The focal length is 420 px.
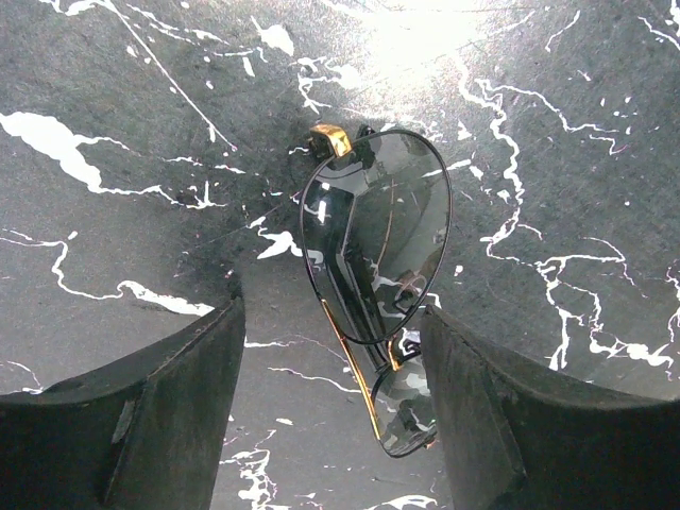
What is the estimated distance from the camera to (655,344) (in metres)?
0.20

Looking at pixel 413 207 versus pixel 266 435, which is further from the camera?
pixel 266 435

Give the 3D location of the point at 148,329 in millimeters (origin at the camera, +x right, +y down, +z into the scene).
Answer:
(-66, 26, 148)

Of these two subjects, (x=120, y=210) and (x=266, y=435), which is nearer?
(x=120, y=210)

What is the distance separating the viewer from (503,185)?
5.79 inches

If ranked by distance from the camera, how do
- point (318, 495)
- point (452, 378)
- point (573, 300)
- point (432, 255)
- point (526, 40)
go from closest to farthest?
point (452, 378) → point (526, 40) → point (432, 255) → point (573, 300) → point (318, 495)

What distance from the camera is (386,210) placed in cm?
13.7

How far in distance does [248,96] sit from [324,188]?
34mm

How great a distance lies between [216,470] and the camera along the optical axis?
0.384 ft

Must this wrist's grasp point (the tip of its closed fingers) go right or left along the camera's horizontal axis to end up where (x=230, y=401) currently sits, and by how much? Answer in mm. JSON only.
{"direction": "left", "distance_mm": 30}

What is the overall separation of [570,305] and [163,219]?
0.550 ft

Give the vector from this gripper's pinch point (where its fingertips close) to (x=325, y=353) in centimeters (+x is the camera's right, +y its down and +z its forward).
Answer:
(-0.1, 1.9, 1.8)

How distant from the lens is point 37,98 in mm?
110

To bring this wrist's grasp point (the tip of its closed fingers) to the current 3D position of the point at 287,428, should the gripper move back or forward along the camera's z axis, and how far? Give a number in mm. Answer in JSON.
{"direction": "forward", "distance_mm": 35}

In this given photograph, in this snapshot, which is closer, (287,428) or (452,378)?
(452,378)

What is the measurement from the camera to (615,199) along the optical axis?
15.8cm

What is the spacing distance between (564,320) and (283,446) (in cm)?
13.9

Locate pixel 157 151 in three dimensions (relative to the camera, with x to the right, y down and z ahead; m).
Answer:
(-0.051, -0.031, 0.121)

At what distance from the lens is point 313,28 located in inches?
4.49

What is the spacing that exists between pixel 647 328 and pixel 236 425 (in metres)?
0.20

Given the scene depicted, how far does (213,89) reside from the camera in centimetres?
11.6

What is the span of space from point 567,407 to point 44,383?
0.553 feet

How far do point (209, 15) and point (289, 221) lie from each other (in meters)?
0.06

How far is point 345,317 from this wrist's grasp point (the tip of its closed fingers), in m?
0.008

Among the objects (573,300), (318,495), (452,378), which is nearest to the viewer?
(452,378)

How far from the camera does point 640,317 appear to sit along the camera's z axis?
19.2 centimetres

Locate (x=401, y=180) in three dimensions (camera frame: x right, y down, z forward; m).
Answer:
(0.022, -0.025, 0.134)
